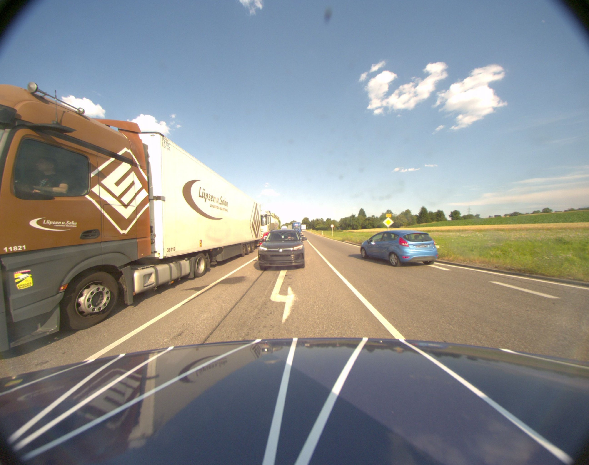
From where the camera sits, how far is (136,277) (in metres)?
4.46

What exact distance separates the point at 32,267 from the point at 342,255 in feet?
39.9

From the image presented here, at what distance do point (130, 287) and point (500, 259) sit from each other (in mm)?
13466

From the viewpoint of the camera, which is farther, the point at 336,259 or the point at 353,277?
the point at 336,259

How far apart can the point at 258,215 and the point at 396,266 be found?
11849 mm

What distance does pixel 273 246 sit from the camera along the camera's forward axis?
822 cm

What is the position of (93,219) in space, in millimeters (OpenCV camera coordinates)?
(-3361, -255, 3432)

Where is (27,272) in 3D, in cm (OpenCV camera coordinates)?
(-338, 48, 260)

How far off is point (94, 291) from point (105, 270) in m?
0.36

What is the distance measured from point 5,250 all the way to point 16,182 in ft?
10.0

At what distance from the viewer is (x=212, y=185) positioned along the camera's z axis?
26.7ft

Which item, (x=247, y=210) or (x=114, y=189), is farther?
(x=247, y=210)

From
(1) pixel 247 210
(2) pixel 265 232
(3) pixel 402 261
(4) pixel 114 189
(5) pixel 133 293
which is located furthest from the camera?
(2) pixel 265 232

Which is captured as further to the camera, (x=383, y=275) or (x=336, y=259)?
(x=336, y=259)

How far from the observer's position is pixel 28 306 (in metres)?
2.60

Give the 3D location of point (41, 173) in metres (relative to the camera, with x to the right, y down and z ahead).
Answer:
(-3.80, -0.91, 3.09)

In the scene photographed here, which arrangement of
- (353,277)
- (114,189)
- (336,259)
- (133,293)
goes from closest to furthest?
(114,189) < (133,293) < (353,277) < (336,259)

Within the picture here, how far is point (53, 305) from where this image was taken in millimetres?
2866

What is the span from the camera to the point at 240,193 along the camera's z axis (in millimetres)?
11952

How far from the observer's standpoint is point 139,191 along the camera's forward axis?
14.5 ft

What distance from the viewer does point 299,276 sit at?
7.50 metres

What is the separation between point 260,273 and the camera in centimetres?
829

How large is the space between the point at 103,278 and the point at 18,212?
182cm
